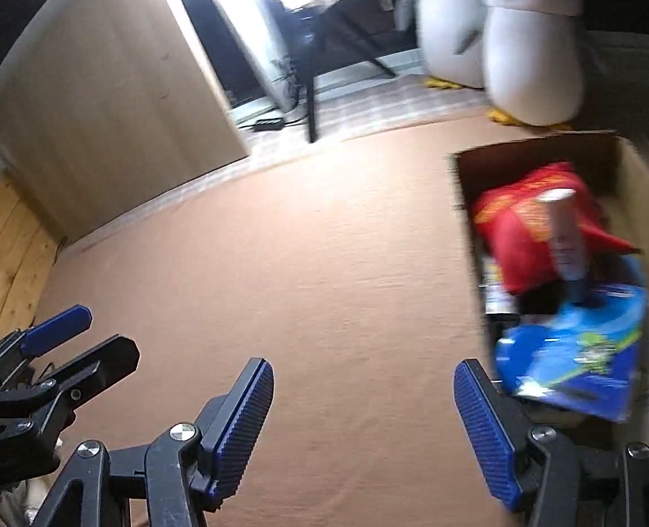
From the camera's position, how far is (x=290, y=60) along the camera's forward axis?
1.553ft

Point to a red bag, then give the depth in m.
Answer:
(518, 223), 0.204 m

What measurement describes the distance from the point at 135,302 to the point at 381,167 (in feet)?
1.25

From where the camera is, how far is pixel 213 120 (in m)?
0.49

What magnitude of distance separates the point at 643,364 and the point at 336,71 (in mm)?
610

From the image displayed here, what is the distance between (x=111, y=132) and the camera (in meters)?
0.50

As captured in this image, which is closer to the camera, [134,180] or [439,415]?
[439,415]

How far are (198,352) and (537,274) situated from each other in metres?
0.32

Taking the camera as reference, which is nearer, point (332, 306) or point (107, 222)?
point (332, 306)

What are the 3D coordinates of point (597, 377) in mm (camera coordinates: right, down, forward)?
(137, 58, 127)

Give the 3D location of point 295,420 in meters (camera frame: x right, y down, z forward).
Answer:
(-0.026, 0.128, 0.261)

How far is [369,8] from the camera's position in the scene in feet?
1.54

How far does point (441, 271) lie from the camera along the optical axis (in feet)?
0.93

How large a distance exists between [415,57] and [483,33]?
0.762ft

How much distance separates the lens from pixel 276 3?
444 millimetres

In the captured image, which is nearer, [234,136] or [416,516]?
[416,516]

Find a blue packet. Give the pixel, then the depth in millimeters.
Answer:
(579, 357), 143 millimeters

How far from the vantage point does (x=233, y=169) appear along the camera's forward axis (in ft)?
1.73

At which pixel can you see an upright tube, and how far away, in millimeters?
[562,234], 166 millimeters

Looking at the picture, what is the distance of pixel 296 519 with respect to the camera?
0.21 metres
